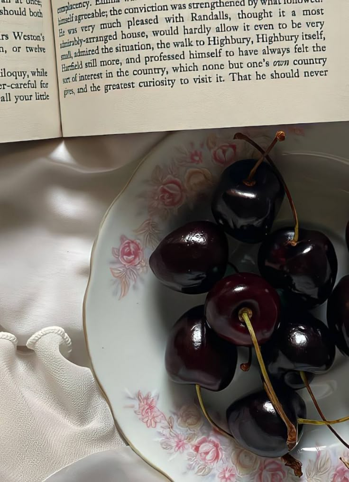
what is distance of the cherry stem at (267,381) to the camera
Roughly 26.9 cm
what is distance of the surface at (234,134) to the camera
Roughly 29.3 cm
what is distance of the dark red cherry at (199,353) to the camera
Roughly 27.9 cm
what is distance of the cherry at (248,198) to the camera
Roughly 27.5 cm
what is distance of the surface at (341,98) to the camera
Roughly 28.8 cm
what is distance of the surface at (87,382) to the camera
Roughly 31.4 cm
